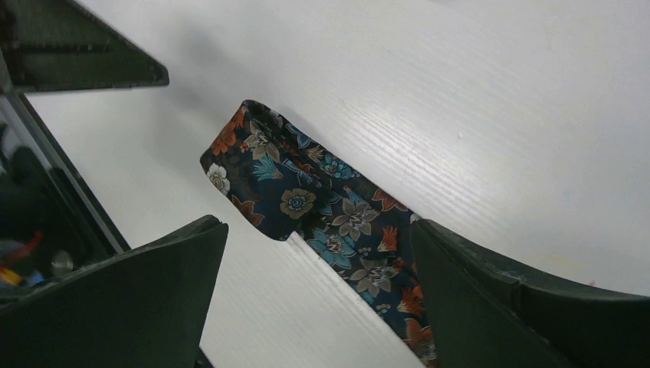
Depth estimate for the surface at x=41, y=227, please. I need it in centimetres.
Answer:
37.7 centimetres
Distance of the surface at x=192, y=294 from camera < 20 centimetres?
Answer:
yep
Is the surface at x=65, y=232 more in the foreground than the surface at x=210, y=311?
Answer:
nope
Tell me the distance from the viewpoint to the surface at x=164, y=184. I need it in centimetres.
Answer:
33.6 centimetres
